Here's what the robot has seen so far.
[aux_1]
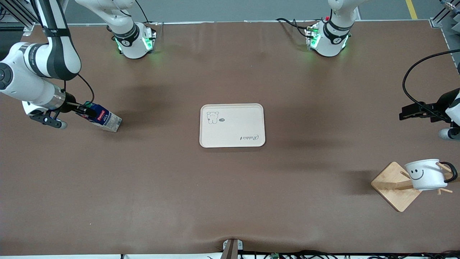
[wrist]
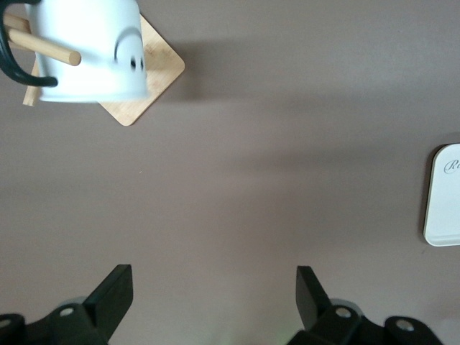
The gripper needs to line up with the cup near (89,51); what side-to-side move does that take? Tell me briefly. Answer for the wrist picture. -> Estimate: 101 millimeters left.
